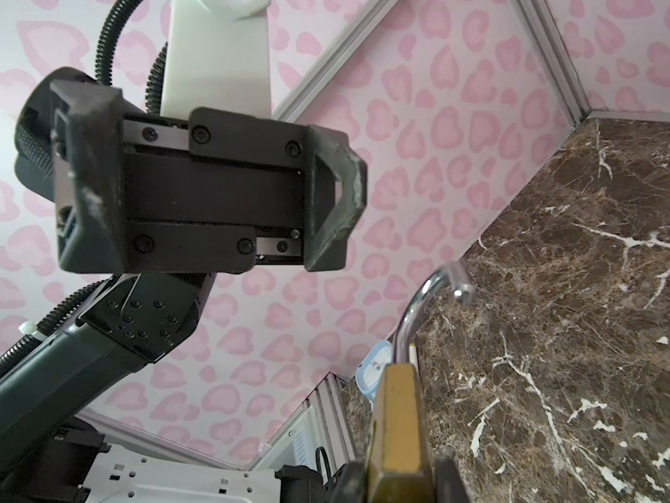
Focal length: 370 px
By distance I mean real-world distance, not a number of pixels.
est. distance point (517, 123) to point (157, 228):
0.720 m.
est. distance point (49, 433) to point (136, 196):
0.258 m.
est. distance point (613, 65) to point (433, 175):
0.343 m.
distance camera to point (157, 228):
0.174 m.
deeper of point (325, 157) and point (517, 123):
Point (517, 123).
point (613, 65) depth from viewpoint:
0.559 m.
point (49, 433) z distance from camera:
0.326 m.
